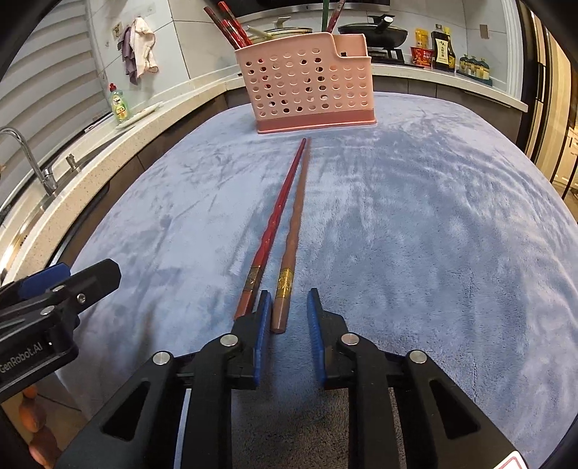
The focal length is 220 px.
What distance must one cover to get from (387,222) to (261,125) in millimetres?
258

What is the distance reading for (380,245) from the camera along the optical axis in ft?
0.460

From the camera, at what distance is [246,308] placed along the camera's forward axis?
0.124 m

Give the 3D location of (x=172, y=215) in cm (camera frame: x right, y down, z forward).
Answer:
(-12.5, -2.9, 21.3)

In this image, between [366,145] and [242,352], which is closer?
[242,352]

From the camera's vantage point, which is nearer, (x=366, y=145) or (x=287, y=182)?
(x=287, y=182)

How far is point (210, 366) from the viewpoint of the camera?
0.062 meters

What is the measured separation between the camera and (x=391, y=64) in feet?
1.928

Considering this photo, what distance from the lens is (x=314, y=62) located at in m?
0.221

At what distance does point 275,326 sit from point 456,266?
11.9 centimetres

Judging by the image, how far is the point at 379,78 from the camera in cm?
58.1

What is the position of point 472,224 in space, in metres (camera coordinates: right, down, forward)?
(0.142, -0.014, 0.131)

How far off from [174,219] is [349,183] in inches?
6.88

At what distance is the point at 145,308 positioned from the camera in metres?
0.140

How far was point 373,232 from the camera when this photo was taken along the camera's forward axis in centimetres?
14.8

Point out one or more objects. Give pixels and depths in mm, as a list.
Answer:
- red chopstick (276, 217): 173 mm
- brown chopstick (294, 224): 166 mm
- pink utensil holder (307, 87): 251 mm

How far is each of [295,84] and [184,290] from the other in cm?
28.4
